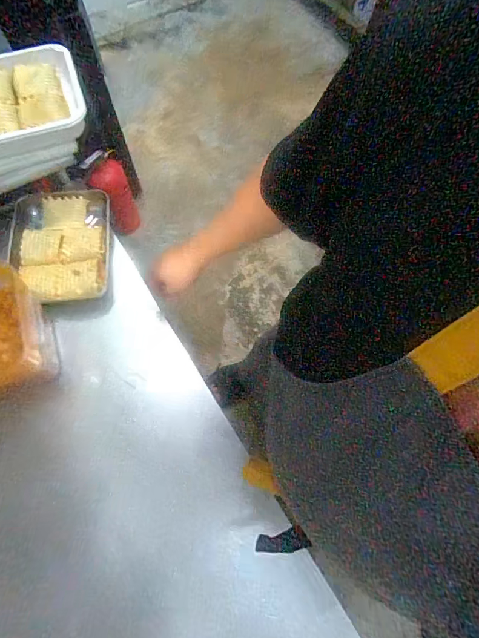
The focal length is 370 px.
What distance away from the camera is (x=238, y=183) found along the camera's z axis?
1623 millimetres

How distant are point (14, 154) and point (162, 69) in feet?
4.562

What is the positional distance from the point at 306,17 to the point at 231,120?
0.594 metres

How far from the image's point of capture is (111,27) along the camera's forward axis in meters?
1.602

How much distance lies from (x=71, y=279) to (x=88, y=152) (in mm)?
658

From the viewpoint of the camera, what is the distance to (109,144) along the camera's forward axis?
1136mm

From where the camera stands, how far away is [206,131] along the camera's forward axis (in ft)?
5.273

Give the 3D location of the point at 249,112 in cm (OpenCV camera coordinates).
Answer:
(4.5, -99.2, 162.4)

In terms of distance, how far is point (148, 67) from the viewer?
1.613 m

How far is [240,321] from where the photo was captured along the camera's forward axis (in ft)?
4.697

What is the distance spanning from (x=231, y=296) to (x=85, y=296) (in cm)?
82.9

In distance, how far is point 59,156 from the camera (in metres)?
0.656

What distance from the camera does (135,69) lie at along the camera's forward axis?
160.3 centimetres

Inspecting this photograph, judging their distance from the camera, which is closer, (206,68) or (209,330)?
(209,330)

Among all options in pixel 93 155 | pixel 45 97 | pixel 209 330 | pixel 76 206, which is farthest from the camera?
pixel 209 330

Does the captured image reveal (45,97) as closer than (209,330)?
Yes

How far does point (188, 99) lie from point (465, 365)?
1828mm

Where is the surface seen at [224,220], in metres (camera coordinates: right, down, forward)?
(-0.074, -0.456, 1.596)

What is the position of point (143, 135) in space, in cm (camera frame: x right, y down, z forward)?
(-43.2, -82.3, 150.8)

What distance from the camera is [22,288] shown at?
569 mm

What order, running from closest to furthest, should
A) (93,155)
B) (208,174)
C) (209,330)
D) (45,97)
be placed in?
(45,97) < (93,155) < (209,330) < (208,174)

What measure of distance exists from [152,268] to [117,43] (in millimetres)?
1166

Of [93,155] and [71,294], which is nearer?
[71,294]
